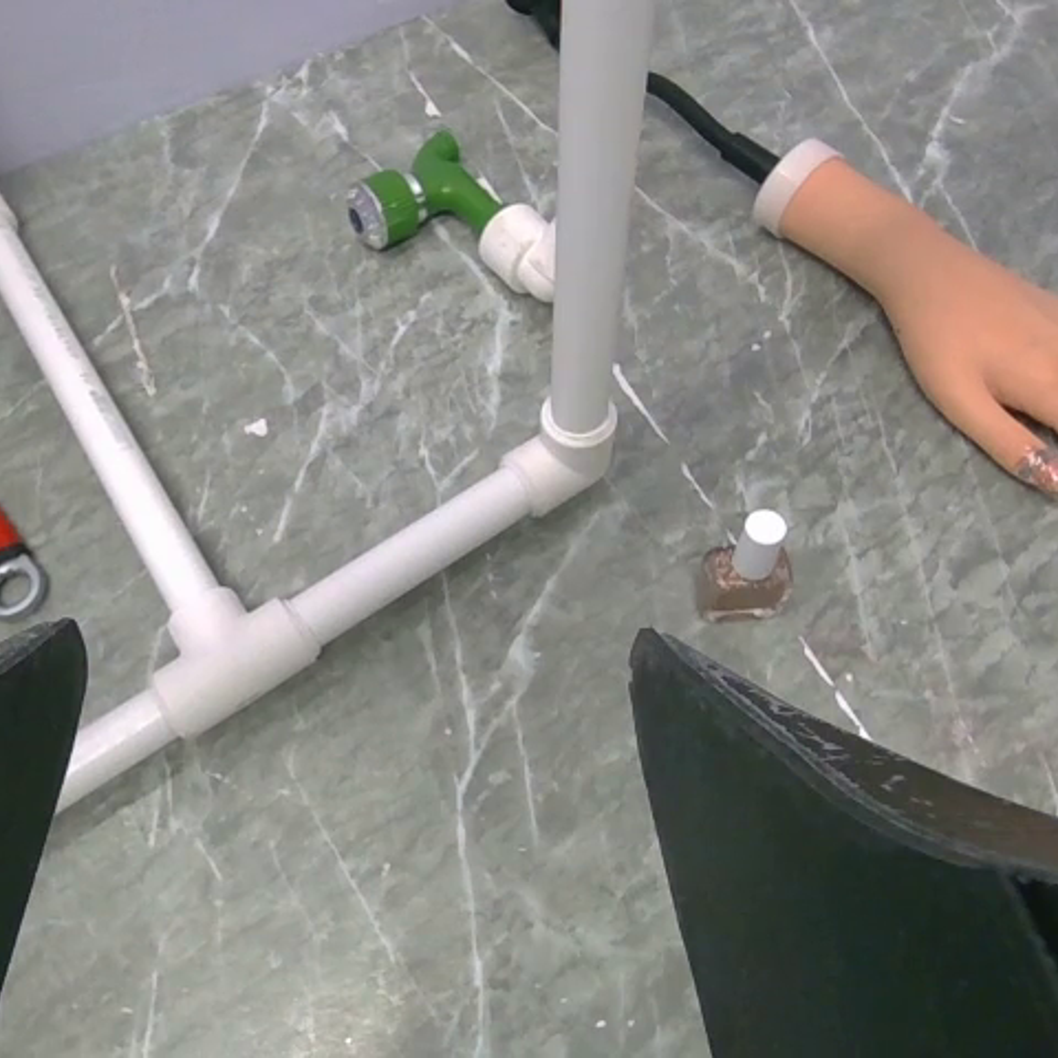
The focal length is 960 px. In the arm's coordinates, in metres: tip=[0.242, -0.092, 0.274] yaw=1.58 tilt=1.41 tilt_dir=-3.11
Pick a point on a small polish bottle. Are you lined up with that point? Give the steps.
Small polish bottle: at (743, 578)
Going straight down, the gripper lands at: (450, 911)
Offset right in the image ~ 0.124 m
Offset up in the image ~ 0.122 m
Image right, in the arm's axes = (cos(yaw), sin(yaw)) = (cos(1.58), sin(1.58)) = (-0.009, 1.000)
Image up, in the arm's axes = (-sin(yaw), cos(yaw)) = (-1.000, -0.009)
Move = offset right * image right + offset up * image up = 0.124 * (-0.009, 1.000) + 0.122 * (-1.000, -0.009) = (-0.123, 0.123) m
Goal = tip + move = (0.242, -0.092) + (-0.123, 0.123) = (0.119, 0.031) m
Length of the move = sqrt((-0.123)**2 + 0.123**2) = 0.174 m
Lined up (within 0.02 m)? 0.174 >= 0.02, so no
